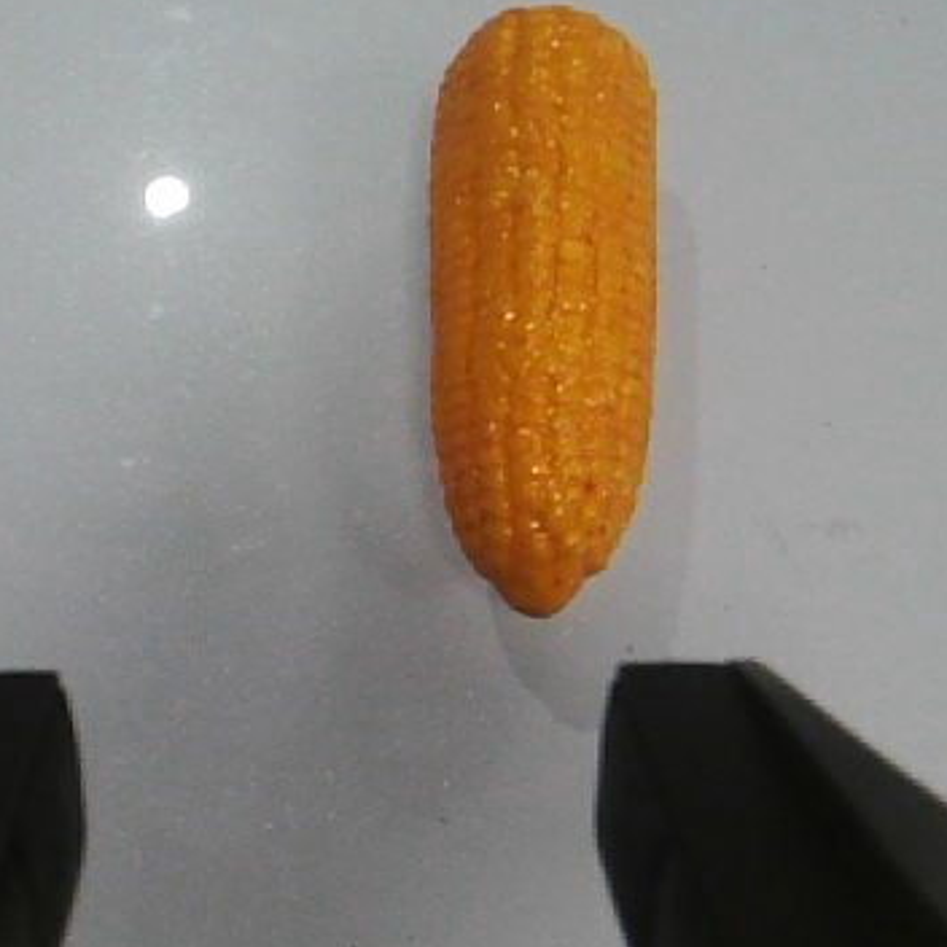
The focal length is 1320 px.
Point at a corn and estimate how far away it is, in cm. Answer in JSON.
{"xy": [544, 119], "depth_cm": 27.8}
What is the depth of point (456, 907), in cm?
26.7
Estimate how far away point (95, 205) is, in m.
0.337
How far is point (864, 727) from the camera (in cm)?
26.9
